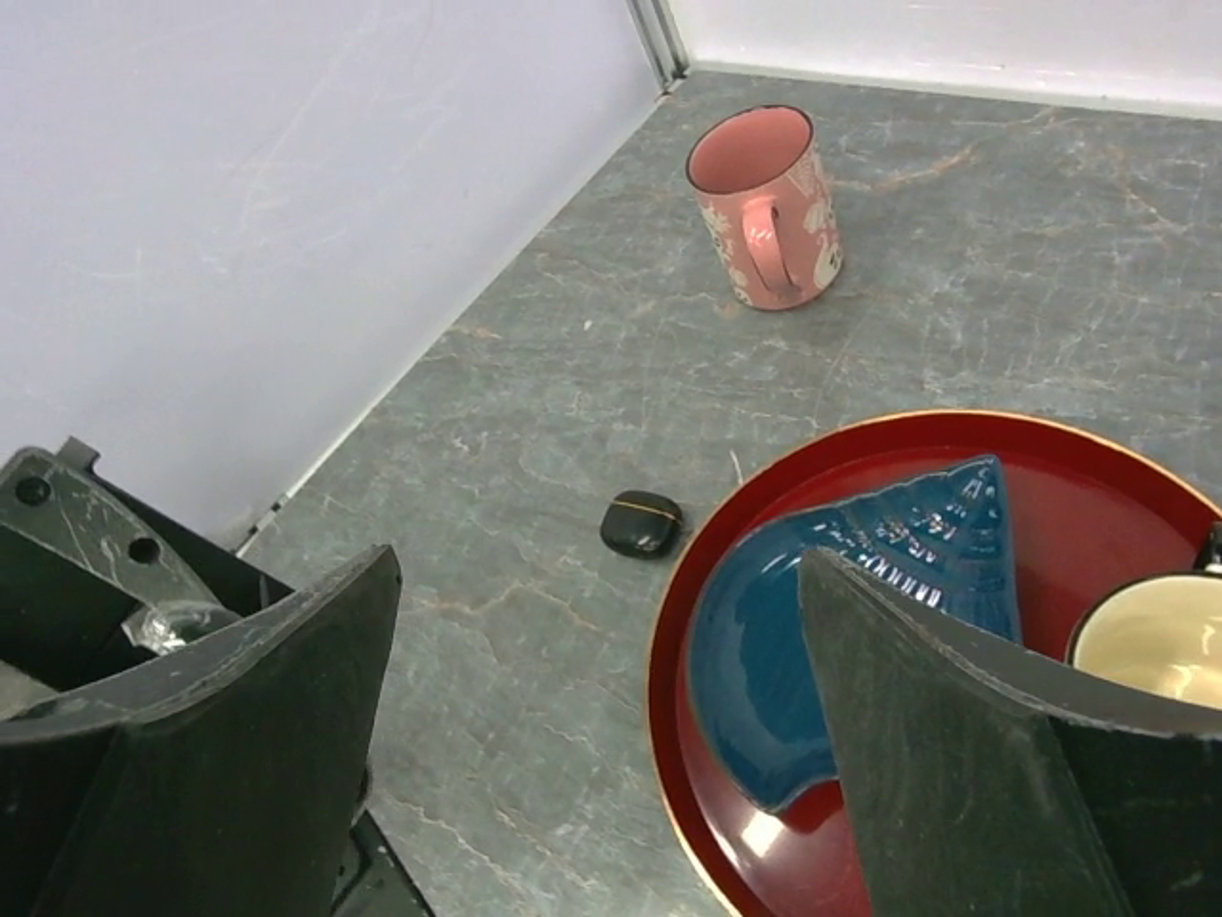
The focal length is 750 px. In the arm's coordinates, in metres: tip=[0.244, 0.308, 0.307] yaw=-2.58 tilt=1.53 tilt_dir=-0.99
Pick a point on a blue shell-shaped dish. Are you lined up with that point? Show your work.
Blue shell-shaped dish: at (930, 533)
Spot straight below the gripper: (843, 837)
Error right in the picture ≈ 0.077 m
Error up in the picture ≈ 0.134 m
Picture right, in the arm's axes = (cos(yaw), sin(yaw)) = (cos(-2.58), sin(-2.58)) = (-0.846, -0.533)
Picture up, in the arm's axes = (-sin(yaw), cos(yaw)) = (0.533, -0.846)
Move = error right × picture right + error up × picture up = 0.077 × (-0.846, -0.533) + 0.134 × (0.533, -0.846) = (0.006, -0.154) m
Target = tip + move = (0.244, 0.308) + (0.006, -0.154) = (0.250, 0.154) m
Length of the move = √(0.006² + (-0.154)²) = 0.154 m
Lined up (within 0.02 m)? 0.154 ≥ 0.02, so no
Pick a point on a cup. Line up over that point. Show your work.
Cup: at (745, 195)
Spot straight below the gripper: (843, 837)
Error right in the picture ≈ 0.028 m (measured in the arm's xy plane; from this camera angle, the point appears left of the landing spot)
Error up in the picture ≈ 0.344 m
Picture right, in the arm's axes = (cos(yaw), sin(yaw)) = (cos(-2.58), sin(-2.58)) = (-0.846, -0.533)
Picture up, in the arm's axes = (-sin(yaw), cos(yaw)) = (0.533, -0.846)
Move = error right × picture right + error up × picture up = 0.028 × (-0.846, -0.533) + 0.344 × (0.533, -0.846) = (0.160, -0.306) m
Target = tip + move = (0.244, 0.308) + (0.160, -0.306) = (0.404, 0.002) m
Length of the move = √(0.160² + (-0.306)²) = 0.345 m
Lined up before the move (within 0.02 m)? 0.345 ≥ 0.02, so no
